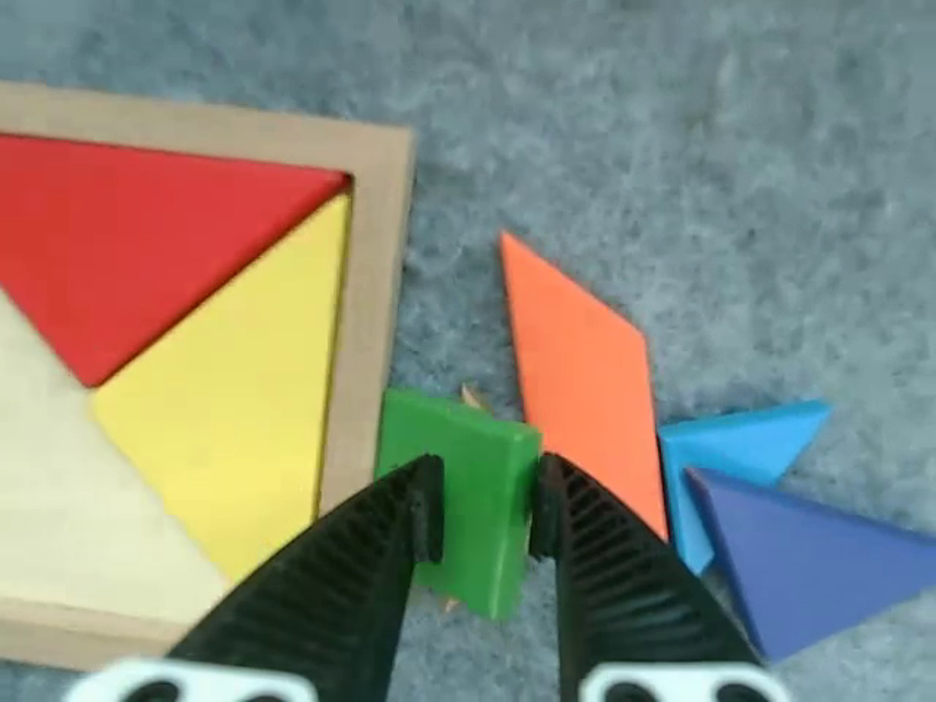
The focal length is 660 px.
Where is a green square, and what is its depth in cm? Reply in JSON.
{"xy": [455, 457], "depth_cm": 12.6}
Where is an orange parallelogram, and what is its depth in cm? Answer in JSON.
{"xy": [579, 375], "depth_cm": 13.2}
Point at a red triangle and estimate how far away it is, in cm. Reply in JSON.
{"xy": [133, 233], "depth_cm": 13.2}
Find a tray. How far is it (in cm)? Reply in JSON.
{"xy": [382, 262], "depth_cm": 13.1}
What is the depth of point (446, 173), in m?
0.138
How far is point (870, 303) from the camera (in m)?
0.137
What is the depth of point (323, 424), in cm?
13.6
